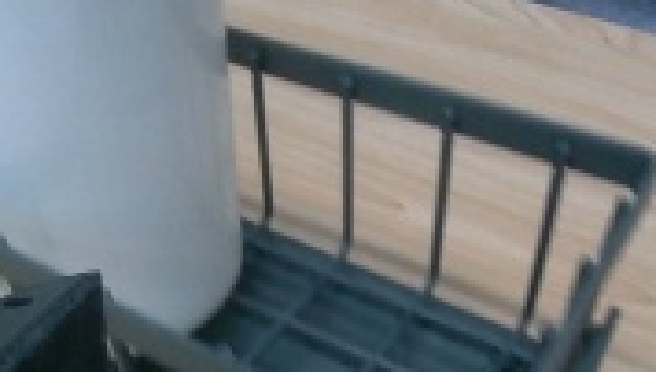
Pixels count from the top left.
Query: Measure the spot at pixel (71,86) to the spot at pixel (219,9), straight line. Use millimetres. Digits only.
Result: 37
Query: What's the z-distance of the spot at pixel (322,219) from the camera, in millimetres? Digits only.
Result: 308
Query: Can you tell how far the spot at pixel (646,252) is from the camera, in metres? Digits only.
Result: 0.291
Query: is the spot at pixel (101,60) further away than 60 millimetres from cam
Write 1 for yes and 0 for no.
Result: 1
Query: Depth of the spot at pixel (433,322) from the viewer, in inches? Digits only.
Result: 8.4
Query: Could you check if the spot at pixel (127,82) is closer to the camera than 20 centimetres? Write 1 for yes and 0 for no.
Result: 1
